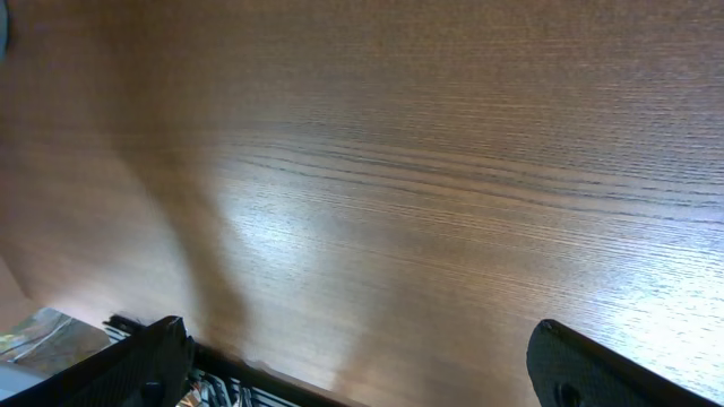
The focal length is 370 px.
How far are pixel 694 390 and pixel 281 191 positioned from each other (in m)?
0.37

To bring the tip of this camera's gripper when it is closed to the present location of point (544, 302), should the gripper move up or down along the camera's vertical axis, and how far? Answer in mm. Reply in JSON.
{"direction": "down", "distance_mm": 45}

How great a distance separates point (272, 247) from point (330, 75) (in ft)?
0.65

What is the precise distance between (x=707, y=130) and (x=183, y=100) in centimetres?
41.2

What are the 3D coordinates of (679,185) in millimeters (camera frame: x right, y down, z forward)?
(196, -10, 222)

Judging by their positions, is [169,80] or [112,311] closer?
[169,80]

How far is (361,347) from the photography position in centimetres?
40.7

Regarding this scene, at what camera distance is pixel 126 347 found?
0.238 ft

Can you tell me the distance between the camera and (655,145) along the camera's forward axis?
0.22m

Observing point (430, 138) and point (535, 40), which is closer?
point (535, 40)

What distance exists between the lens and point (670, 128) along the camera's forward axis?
0.698 ft

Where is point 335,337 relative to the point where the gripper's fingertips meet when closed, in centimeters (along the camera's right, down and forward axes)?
(-2.6, 12.0, 32.5)

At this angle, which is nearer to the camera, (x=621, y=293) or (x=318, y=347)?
(x=621, y=293)

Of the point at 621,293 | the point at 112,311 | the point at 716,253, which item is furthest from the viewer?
the point at 112,311

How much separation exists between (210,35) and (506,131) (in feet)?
0.86

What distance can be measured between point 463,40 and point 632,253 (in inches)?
7.31

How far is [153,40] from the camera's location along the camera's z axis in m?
0.35

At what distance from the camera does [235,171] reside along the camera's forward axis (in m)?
0.38

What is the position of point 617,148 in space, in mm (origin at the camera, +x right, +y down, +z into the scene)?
(162, -34, 228)

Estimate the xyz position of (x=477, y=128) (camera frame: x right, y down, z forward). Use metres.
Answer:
(0.084, -0.052, 0.259)

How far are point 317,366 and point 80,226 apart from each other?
0.44 metres

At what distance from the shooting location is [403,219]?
31.6 cm

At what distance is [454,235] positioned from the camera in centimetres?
30.2

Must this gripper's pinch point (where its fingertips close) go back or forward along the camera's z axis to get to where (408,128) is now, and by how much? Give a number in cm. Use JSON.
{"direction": "forward", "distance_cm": 18.6}

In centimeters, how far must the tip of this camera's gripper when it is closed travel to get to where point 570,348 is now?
4.9

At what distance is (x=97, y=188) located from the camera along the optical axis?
19.92 inches

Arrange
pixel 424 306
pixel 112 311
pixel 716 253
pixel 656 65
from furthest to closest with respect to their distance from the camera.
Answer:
1. pixel 112 311
2. pixel 424 306
3. pixel 716 253
4. pixel 656 65
